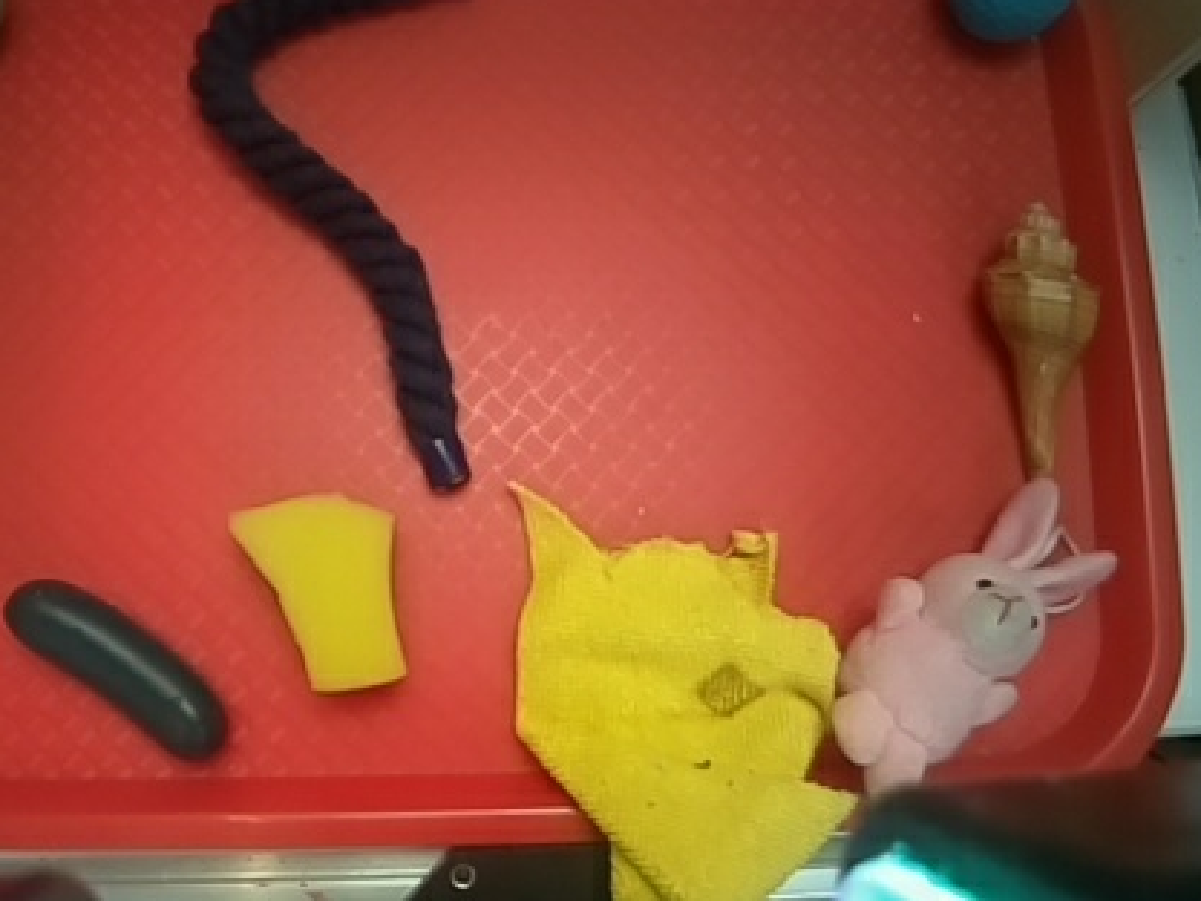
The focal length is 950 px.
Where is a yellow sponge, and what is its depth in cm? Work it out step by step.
Location: (324, 591)
Opposite edges: (309, 496), (325, 691)
Apparent size = sqrt((325 - 309)^2 + (691 - 496)^2) = 196 px
Actual size: about 5.3 cm
Depth = focal length * actual size / apparent size = 950 * 5.3 / 196 = 25.7 cm
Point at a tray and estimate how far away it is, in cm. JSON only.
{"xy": [779, 237], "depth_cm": 28.7}
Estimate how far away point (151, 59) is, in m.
0.288
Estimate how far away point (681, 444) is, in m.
0.281
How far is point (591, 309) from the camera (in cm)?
28.3
